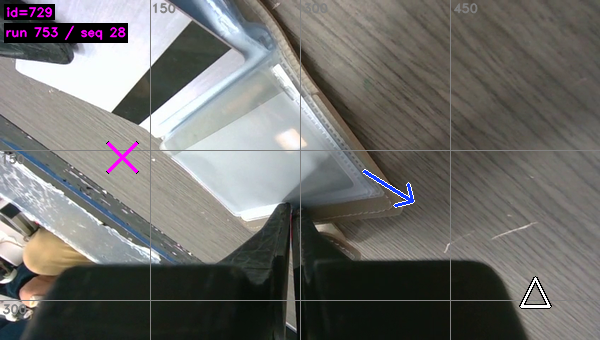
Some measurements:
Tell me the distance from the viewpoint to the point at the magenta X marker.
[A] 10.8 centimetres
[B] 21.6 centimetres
B
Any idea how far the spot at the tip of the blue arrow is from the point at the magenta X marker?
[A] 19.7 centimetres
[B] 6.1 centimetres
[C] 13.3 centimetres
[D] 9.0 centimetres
A
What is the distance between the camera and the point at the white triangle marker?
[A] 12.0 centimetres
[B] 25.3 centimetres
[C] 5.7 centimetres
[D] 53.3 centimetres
A
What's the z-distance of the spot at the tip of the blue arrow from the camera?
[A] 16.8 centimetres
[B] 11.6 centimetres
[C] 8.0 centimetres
B
